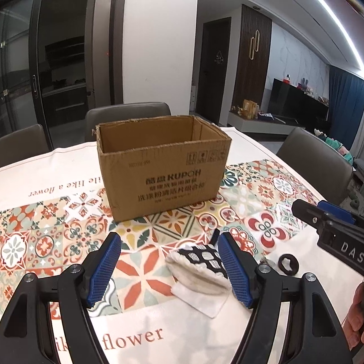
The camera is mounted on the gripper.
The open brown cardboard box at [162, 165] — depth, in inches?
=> Roughly 10.8 inches
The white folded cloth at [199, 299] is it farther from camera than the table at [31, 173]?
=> No
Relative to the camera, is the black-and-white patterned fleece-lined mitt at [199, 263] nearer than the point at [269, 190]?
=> Yes
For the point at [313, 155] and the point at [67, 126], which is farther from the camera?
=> The point at [67, 126]
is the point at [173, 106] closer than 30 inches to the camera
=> No
